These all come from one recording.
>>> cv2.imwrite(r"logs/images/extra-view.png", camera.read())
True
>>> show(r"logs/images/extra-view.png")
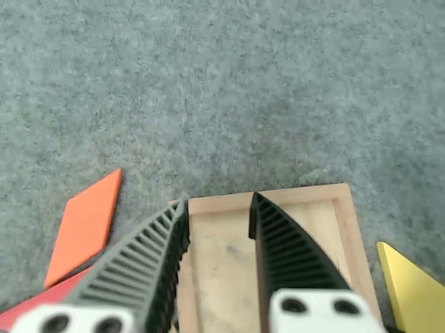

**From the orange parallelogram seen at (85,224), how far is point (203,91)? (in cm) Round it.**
Estimated: 11 cm.

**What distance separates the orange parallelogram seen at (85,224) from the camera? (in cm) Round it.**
Estimated at 18 cm.

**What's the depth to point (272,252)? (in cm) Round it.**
Point (272,252) sits about 10 cm away.

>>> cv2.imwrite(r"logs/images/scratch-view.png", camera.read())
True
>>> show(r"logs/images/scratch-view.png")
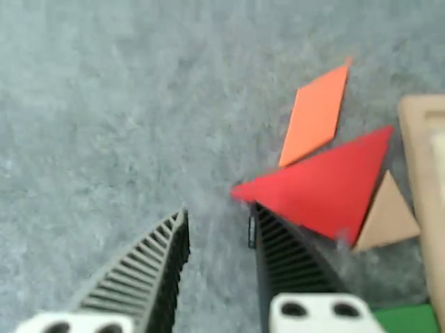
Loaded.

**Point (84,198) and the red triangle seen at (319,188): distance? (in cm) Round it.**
Approximately 13 cm.

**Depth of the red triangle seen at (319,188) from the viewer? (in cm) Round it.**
Maybe 16 cm.

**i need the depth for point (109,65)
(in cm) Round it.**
The camera is 20 cm from point (109,65).

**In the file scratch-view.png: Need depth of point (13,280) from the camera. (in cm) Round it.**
About 18 cm.

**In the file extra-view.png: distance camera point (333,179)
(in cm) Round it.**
Depth: 20 cm.

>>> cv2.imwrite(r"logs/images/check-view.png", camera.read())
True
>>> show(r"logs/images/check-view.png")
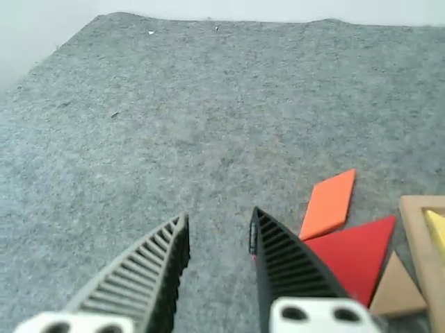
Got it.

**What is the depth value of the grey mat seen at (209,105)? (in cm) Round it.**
That's 31 cm.

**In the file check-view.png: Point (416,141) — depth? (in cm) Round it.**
Point (416,141) sits about 24 cm away.

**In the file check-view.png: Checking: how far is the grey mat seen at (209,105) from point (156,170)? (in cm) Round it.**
Close to 9 cm.

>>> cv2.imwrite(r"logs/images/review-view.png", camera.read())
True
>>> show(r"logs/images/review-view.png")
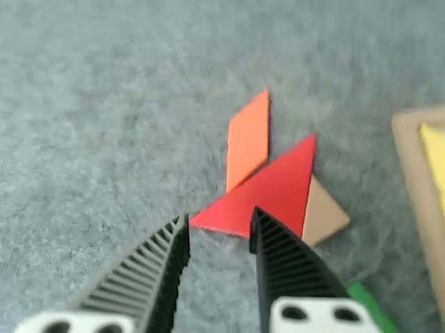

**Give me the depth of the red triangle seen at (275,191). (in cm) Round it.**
I'd estimate 18 cm.

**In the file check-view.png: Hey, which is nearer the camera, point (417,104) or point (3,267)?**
Point (3,267) sits closer.

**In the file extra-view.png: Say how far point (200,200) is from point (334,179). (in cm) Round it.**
Best guess: 9 cm.

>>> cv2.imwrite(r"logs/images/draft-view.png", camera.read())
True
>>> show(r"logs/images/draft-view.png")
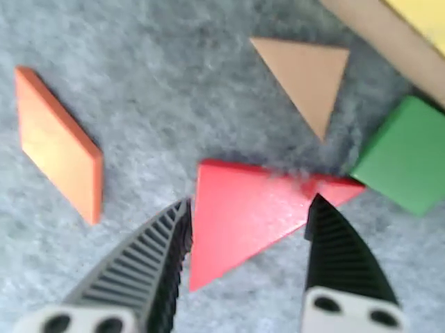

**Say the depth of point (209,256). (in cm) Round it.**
About 16 cm from the camera.

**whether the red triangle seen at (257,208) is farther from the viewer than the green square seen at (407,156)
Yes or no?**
yes

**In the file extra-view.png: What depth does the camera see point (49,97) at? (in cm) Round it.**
Maybe 20 cm.

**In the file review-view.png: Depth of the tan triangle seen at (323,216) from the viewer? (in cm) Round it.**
Around 17 cm.

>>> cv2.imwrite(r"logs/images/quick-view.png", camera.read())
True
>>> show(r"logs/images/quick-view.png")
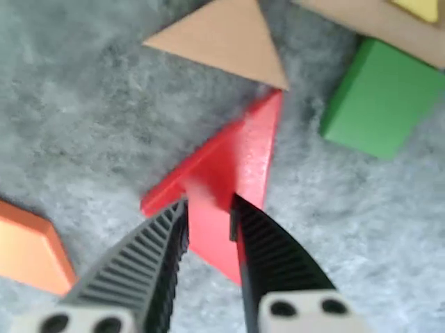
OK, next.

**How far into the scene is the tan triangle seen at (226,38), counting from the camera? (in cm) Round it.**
Close to 9 cm.

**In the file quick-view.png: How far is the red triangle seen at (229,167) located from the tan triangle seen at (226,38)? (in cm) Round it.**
Close to 5 cm.

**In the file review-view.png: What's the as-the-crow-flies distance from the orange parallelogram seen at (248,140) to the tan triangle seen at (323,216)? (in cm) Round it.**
They're about 6 cm apart.

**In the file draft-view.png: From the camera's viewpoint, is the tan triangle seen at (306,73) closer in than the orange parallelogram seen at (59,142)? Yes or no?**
yes

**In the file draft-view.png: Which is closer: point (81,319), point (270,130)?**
It's point (81,319).

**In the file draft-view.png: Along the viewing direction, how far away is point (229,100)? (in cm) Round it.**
About 13 cm.

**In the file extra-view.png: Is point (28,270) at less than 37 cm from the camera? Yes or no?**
yes

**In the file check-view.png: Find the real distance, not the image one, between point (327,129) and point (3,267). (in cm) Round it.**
Best guess: 27 cm.

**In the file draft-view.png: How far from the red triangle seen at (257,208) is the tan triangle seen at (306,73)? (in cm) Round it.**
approx 6 cm

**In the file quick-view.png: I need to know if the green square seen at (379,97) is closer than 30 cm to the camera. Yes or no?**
yes

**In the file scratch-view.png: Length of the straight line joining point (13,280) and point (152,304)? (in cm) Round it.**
About 14 cm, straight-line.

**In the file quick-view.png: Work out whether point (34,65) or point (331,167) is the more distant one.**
Point (331,167) is the farther one.

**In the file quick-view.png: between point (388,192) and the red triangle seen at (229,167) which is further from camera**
Point (388,192), I'd say.

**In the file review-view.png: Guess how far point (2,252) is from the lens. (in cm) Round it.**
Somewhere near 22 cm.

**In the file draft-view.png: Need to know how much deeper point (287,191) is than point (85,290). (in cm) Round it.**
It's 6 cm farther away.

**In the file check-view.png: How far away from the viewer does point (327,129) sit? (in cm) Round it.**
Depth: 26 cm.

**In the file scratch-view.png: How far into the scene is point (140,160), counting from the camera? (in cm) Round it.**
19 cm, roughly.

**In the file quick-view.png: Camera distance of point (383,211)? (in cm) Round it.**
Around 15 cm.

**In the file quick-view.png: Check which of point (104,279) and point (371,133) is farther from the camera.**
Point (371,133) lies farther out.

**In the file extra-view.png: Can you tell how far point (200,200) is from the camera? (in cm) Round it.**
19 cm, roughly.

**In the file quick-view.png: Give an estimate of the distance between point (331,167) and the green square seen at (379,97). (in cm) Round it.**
Around 3 cm, point to point.

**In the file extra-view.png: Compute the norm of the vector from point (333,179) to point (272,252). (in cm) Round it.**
My estimate is 12 cm.

